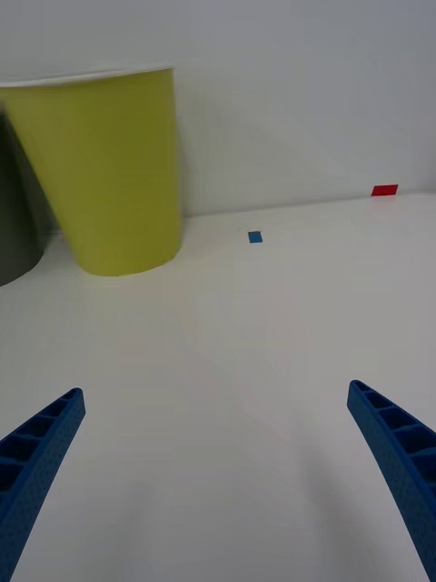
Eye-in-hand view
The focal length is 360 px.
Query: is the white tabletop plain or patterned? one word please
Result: plain
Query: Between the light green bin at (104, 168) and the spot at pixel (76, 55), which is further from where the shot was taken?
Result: The spot at pixel (76, 55)
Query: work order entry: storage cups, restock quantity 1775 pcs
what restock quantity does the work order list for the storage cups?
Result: 1775 pcs
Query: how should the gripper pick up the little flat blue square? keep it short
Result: pinch it gently by its edges
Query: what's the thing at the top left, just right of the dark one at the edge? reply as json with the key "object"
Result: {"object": "yellow-green cup-shaped container"}
